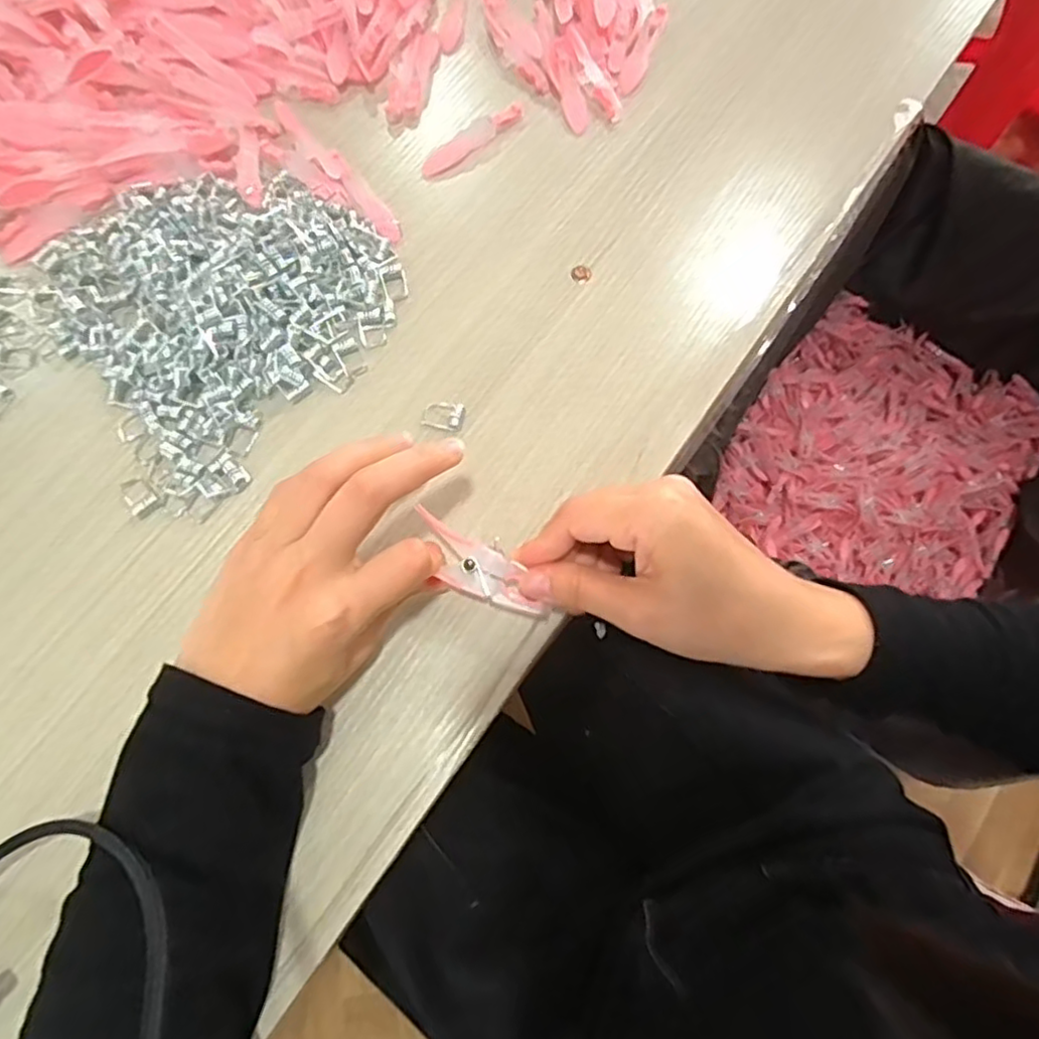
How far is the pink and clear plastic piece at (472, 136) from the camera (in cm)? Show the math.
Edge pixels: (422, 176), (520, 104)
True size ≈ 7.8 cm
Size in pixels = √((520 − 422)² + (176 − 104)²) = 122 px
Focal length ≈ 670 px
Distance from the camera = focal length × true size ÷ size in pixels = 670 × 7.8 ÷ 122 = 42.8 cm
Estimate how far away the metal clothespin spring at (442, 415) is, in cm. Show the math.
Edge pixels: (421, 417), (465, 416)
True size ≈ 2.4 cm
Size in pixels = √((465 − 421)² + (417 − 416)²) = 44 px
Distance from the camera = focal length × true size ÷ size in pixels = 670 × 2.4 ÷ 44 = 36.5 cm
